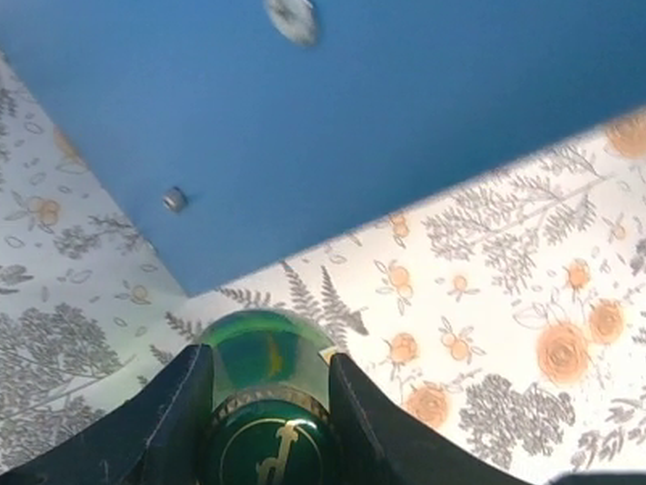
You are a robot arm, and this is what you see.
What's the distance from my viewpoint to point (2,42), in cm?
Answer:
30.7 cm
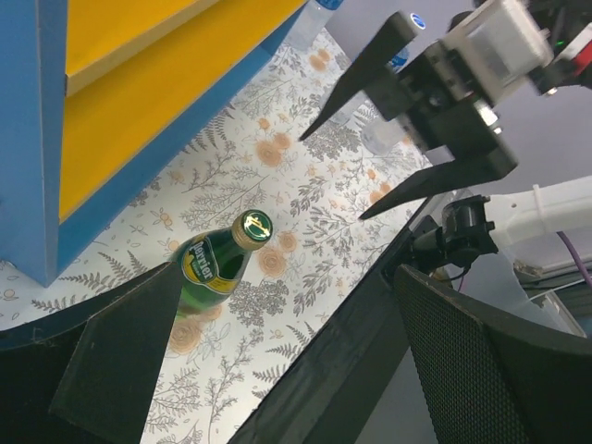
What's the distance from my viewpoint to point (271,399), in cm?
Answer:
40.5 cm
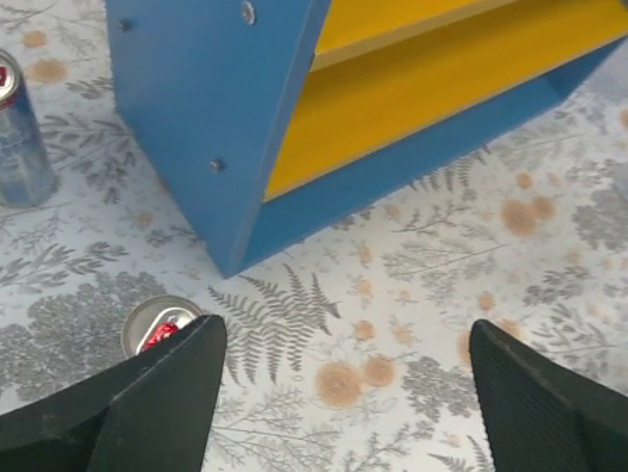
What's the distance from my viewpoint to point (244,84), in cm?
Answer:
30.1 cm
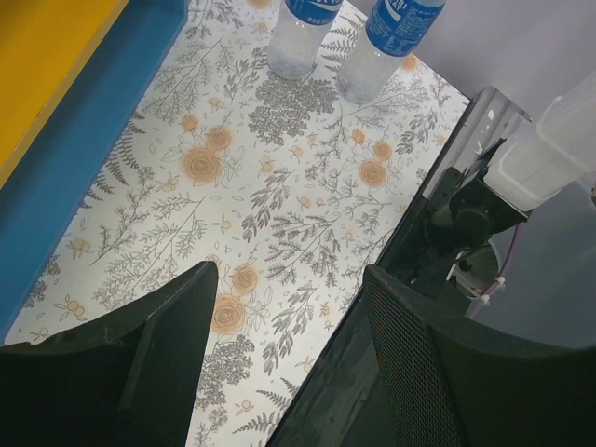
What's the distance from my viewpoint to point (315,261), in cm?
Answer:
42.7 cm
